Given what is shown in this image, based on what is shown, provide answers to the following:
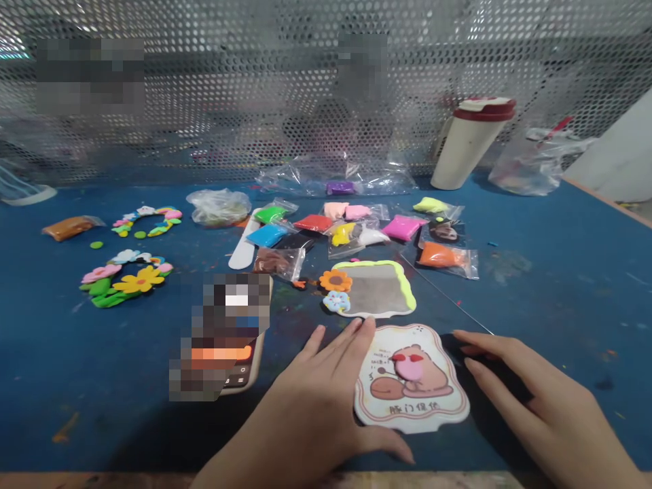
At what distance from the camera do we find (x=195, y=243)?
1.259 ft

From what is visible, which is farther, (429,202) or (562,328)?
(429,202)

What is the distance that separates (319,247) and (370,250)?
0.271 feet

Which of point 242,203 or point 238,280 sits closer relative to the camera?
point 238,280

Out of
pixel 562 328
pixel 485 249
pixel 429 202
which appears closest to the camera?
pixel 562 328

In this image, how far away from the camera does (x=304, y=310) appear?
10.51 inches

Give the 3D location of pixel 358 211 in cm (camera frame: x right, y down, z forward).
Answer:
(6.1, -8.1, 39.7)

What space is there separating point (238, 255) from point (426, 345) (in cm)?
29.5

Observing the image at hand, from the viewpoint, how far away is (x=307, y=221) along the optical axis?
369 mm

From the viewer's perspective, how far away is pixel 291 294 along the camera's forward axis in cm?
28.6

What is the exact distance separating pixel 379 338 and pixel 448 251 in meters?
0.181

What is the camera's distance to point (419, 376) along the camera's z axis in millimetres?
198

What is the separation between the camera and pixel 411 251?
0.330 m

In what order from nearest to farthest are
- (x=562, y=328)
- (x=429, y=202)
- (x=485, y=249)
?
(x=562, y=328)
(x=485, y=249)
(x=429, y=202)

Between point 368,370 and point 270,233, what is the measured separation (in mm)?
274

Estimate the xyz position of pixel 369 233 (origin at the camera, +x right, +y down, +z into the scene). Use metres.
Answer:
(0.070, -0.023, 0.342)

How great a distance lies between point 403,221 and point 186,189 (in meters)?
0.517

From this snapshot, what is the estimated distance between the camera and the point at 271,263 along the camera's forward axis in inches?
11.85

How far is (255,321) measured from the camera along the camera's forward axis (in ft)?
0.822

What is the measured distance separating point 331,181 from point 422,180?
212mm

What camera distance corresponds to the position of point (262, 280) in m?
0.302

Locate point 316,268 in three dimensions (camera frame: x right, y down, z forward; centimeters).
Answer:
(-1.4, 4.7, 31.8)

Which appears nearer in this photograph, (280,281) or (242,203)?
(280,281)
